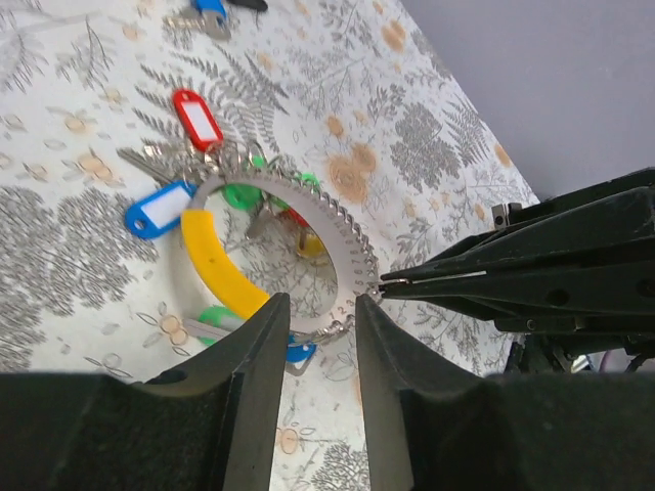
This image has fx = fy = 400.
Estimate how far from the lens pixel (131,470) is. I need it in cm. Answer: 3.9 cm
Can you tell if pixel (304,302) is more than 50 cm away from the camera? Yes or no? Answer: No
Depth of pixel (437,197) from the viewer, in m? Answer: 0.425 m
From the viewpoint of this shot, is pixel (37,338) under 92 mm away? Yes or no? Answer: No
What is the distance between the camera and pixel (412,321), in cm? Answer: 32.2 cm
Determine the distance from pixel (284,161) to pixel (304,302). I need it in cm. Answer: 11.0 cm
